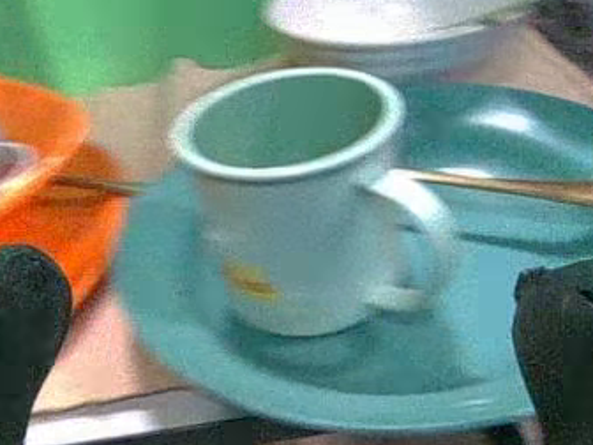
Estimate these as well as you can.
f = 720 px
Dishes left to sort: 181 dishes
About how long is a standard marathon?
About 42 kilometres
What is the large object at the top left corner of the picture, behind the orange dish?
Something plain and green
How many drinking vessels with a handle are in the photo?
There is one.
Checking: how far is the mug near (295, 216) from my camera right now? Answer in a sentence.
In this image, the depth of the mug near (295, 216) is roughly 24.0 centimeters.
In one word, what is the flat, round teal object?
Plate
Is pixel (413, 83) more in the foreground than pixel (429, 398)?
no
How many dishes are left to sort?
There are 181 dishes left to sort.
